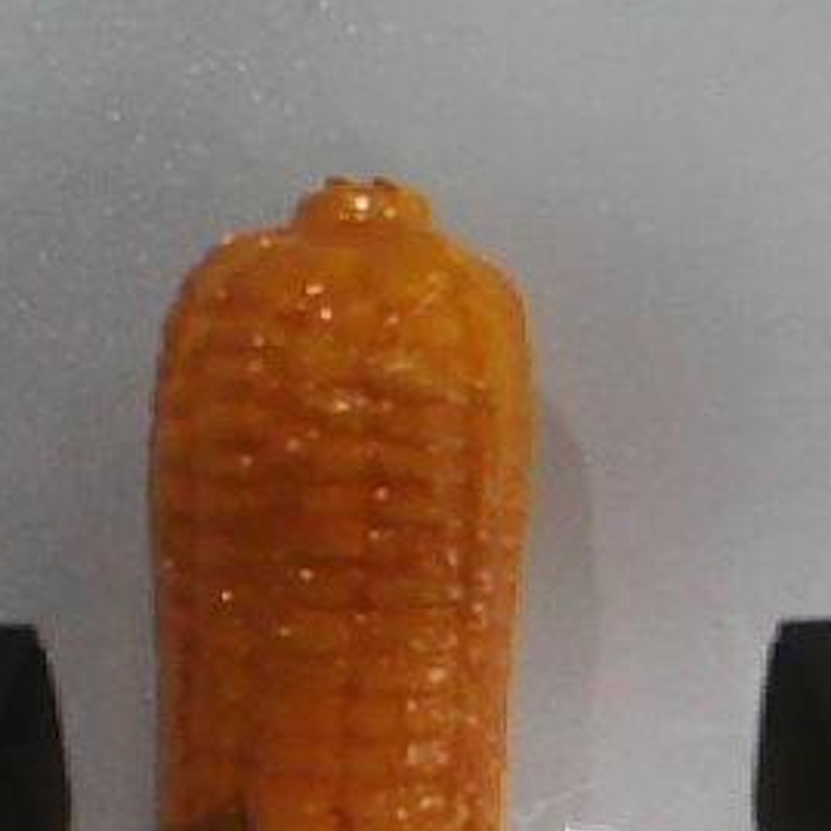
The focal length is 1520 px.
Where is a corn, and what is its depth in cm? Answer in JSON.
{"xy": [338, 443], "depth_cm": 16.0}
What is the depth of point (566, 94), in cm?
20.8
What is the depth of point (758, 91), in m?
0.208
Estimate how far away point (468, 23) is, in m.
0.209
